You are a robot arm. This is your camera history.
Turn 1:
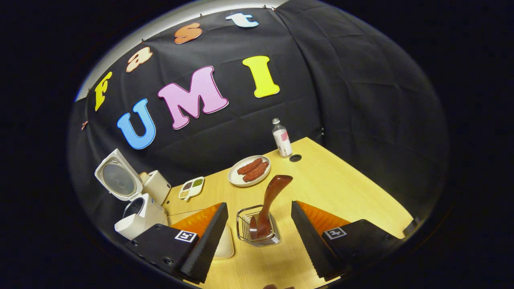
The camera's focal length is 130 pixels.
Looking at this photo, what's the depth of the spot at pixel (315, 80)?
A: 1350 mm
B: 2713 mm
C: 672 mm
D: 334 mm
C
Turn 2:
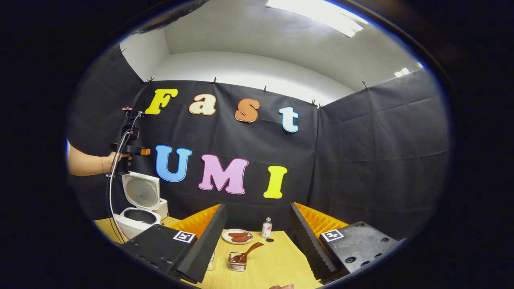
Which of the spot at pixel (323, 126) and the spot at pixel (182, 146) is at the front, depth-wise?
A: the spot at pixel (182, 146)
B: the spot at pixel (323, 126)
A
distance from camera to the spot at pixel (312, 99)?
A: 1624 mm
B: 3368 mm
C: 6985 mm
A
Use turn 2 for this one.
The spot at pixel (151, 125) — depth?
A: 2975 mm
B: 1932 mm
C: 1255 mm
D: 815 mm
D
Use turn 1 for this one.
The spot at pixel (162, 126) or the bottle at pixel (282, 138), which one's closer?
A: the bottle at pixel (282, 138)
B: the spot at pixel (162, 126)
A
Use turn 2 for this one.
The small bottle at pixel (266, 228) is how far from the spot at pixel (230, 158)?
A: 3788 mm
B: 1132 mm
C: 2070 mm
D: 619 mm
D
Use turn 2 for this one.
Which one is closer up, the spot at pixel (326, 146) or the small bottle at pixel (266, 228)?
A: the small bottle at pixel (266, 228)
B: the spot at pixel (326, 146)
A
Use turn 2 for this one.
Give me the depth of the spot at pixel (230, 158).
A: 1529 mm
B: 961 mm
B
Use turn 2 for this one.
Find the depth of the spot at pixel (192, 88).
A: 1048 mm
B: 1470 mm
A
